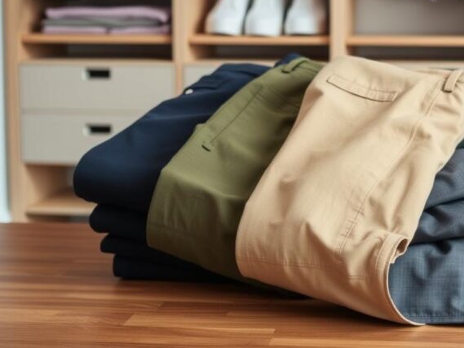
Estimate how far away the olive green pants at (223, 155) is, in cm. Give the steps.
Opposite edges: (296, 57), (219, 274)
Actual size ≈ 25.1 cm
Apparent size = sqrt((296 - 219)^2 + (274 - 57)^2) = 230 px
Focal length ≈ 930 px
Distance from the camera = focal length * actual size / apparent size = 930 * 25.1 / 230 = 101.5 cm
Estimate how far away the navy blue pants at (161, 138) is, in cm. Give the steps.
Opposite edges: (75, 192), (268, 68)
Actual size ≈ 27.1 cm
Apparent size = sqrt((268 - 75)^2 + (192 - 68)^2) = 229 px
Distance from the camera = focal length * actual size / apparent size = 930 * 27.1 / 229 = 110.1 cm
